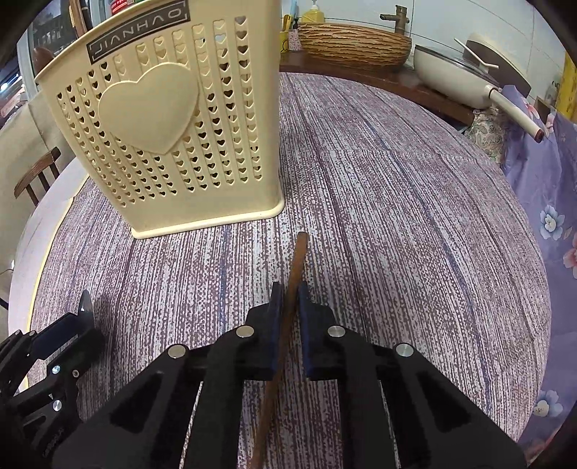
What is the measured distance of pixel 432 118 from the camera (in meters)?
0.298

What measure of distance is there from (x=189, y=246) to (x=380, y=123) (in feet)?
0.920

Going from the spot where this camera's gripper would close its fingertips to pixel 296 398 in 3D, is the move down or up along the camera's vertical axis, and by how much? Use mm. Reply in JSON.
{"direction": "down", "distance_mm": 50}

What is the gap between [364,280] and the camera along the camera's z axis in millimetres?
133

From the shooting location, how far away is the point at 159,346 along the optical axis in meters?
0.107

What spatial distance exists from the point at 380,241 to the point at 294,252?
63 millimetres

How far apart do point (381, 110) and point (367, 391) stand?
1.210 feet

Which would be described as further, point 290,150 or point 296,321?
point 290,150

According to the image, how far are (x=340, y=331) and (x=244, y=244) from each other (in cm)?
9.5

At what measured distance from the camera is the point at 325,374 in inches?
2.48

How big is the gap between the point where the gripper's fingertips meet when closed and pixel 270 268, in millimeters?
22

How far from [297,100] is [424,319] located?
337 millimetres

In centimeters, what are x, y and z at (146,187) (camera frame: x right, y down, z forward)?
(-9.5, -3.0, 12.4)

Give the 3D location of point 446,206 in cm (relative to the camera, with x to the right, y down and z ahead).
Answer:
(14.8, -2.4, 17.0)

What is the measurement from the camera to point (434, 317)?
0.114 metres

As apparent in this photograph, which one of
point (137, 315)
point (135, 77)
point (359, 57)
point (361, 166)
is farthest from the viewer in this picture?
point (359, 57)

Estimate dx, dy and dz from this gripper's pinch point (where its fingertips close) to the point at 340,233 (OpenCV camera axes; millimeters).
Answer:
(35, -36, 26)

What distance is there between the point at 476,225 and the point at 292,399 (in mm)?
213

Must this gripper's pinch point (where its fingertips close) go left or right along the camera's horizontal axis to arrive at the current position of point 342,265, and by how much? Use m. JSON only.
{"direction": "right", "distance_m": 0.033}

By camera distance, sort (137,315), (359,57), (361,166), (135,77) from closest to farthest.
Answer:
(135,77), (137,315), (361,166), (359,57)

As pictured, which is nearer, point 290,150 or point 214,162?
point 214,162

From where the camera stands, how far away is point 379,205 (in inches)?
6.73

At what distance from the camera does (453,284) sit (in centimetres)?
12.6

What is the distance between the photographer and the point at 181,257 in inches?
5.71

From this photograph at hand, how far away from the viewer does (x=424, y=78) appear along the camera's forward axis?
42.4 cm

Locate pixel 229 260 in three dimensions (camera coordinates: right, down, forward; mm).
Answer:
(-40, 18, 144)

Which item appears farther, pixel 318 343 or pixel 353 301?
pixel 353 301
